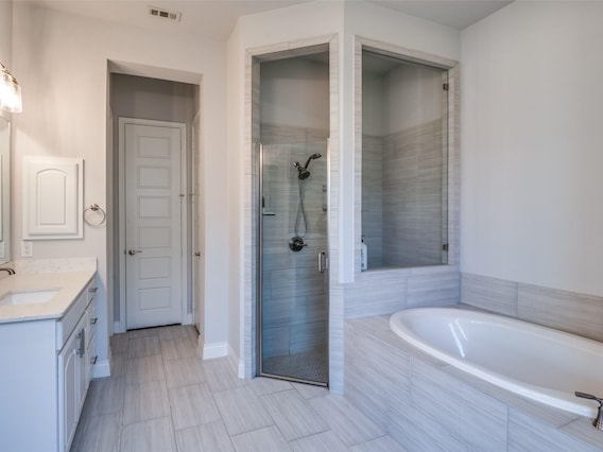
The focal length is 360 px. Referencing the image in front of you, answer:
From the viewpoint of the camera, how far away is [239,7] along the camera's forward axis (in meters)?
2.67

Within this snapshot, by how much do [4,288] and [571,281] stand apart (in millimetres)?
3399

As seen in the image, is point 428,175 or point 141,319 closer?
point 428,175

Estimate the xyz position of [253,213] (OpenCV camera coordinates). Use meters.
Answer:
(-0.37, -0.10, 2.83)

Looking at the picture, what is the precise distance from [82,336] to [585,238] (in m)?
3.05

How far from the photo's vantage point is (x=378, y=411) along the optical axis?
215 centimetres

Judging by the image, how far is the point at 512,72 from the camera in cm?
253

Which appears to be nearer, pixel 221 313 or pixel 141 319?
pixel 221 313

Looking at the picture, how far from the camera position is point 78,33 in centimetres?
282

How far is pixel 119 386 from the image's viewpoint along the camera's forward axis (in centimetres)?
273

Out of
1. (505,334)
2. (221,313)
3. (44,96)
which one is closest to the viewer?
(505,334)

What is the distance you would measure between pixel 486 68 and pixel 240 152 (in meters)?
2.02

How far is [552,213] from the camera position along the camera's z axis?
7.48 ft

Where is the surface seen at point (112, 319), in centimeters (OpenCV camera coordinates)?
(-184, 91, 357)

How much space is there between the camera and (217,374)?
9.64 feet

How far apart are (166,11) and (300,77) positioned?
1140 millimetres

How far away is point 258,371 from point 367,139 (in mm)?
2068

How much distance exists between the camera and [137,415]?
234 centimetres

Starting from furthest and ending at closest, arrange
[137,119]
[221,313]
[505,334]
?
1. [137,119]
2. [221,313]
3. [505,334]

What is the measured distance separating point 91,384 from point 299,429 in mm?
1668

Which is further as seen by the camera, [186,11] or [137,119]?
[137,119]

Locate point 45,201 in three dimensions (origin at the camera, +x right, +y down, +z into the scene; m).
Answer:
(-1.87, -0.18, 2.70)

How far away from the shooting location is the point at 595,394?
178 centimetres
